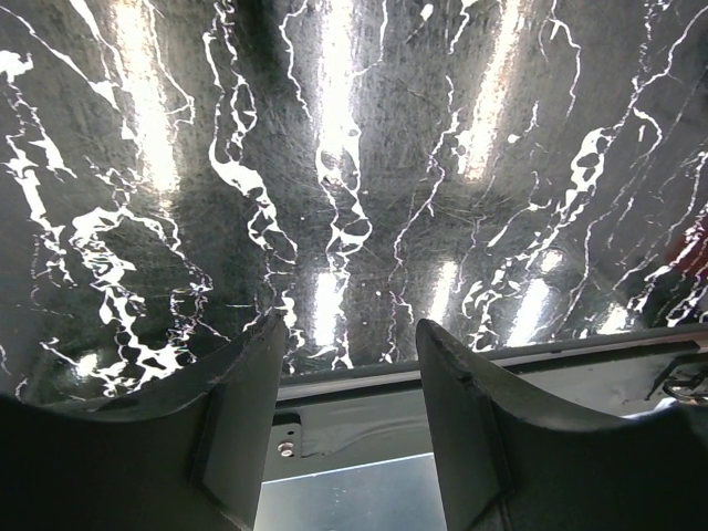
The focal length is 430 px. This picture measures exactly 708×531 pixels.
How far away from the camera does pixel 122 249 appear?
9.50 inches

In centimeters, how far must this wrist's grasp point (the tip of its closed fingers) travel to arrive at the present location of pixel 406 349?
21.6

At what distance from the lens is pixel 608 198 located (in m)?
0.30

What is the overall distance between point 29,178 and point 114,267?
0.06 m

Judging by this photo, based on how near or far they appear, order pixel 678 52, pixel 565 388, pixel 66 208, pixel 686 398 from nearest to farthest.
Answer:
pixel 66 208 < pixel 678 52 < pixel 565 388 < pixel 686 398

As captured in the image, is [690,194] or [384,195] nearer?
[384,195]

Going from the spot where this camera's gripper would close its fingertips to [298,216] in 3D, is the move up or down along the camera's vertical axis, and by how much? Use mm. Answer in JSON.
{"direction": "up", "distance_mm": 51}

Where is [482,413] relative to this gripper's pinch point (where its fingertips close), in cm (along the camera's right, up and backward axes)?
(2.5, -0.7, 7.1)

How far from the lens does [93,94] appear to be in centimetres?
19.0

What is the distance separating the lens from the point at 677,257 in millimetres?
360

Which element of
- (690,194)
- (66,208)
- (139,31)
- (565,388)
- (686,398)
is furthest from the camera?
(686,398)

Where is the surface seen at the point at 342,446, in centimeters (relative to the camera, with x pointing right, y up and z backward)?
(-1.3, -17.5, -42.5)

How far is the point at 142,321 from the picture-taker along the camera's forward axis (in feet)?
0.91

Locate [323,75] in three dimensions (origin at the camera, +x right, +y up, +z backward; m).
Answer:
(-0.015, 0.093, -0.207)

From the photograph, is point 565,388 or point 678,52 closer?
point 678,52

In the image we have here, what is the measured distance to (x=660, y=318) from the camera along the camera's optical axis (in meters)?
0.42

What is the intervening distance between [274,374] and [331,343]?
0.20m

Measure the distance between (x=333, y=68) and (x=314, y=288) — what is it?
0.459 ft

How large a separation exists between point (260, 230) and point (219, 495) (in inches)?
7.38

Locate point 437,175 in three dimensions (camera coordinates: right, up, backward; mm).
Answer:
(49, 56, -257)

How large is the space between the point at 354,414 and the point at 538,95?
0.979 feet

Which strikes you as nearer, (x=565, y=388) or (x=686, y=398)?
(x=565, y=388)

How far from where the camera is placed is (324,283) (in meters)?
0.29

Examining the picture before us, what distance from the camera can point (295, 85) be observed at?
0.21m

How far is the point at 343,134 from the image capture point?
0.23 metres

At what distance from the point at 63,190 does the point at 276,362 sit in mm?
158

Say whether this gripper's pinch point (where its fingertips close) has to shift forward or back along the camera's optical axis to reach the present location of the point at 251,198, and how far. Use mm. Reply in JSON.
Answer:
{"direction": "forward", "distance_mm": 90}
